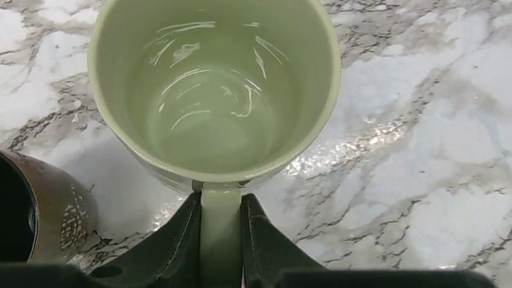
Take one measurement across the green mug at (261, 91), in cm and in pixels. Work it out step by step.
Physical span ≈ 8.3 cm
Edges: (139, 159), (338, 49)
Span in pixels = √((338 - 139)² + (159 - 49)²) = 227 px
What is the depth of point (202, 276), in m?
0.12
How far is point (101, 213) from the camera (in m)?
0.23
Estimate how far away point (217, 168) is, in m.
0.18
